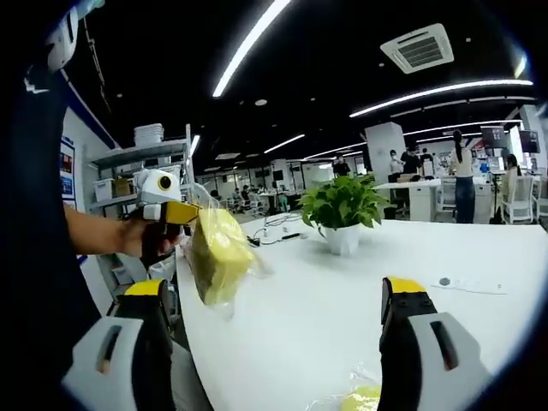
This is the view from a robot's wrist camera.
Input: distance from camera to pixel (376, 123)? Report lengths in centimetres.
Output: 432.6 cm
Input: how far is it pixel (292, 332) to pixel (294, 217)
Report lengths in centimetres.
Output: 131.8 cm
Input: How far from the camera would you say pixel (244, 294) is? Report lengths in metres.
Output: 0.522 m
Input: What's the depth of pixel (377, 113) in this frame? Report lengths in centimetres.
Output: 378.5 cm
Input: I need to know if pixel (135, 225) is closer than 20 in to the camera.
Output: Yes
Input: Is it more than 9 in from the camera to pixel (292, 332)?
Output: Yes
